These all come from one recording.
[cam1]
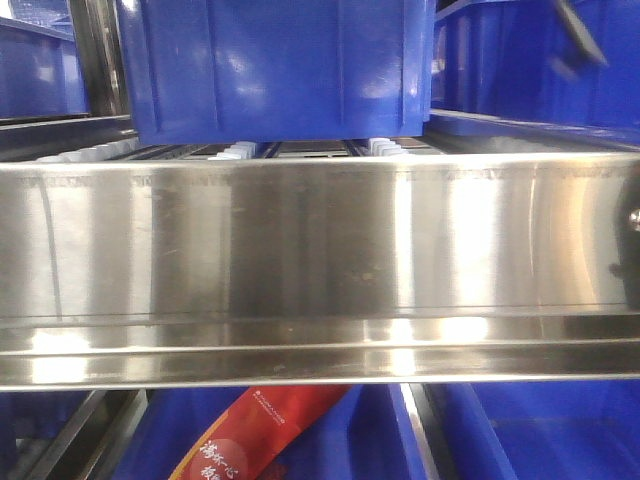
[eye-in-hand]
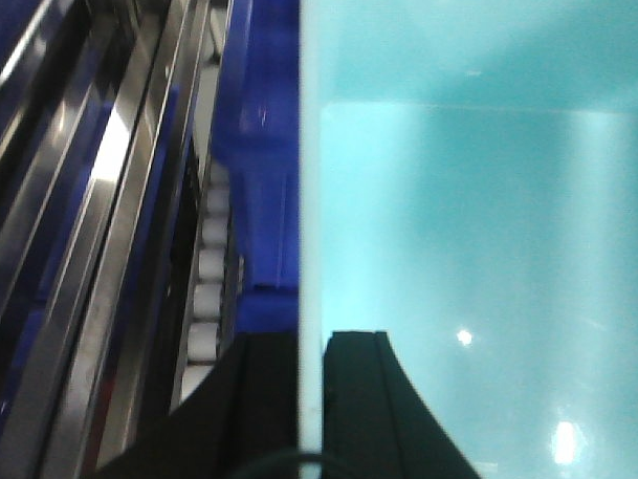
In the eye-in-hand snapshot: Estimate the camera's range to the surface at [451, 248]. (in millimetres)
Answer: 218 millimeters
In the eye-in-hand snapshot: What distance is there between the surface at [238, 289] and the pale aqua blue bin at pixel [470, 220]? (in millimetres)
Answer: 276 millimeters
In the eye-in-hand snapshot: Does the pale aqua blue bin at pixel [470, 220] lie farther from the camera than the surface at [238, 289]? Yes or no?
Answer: no
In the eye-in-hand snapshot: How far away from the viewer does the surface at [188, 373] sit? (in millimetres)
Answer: 418 millimeters
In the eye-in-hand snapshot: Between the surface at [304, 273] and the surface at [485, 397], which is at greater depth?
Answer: the surface at [485, 397]
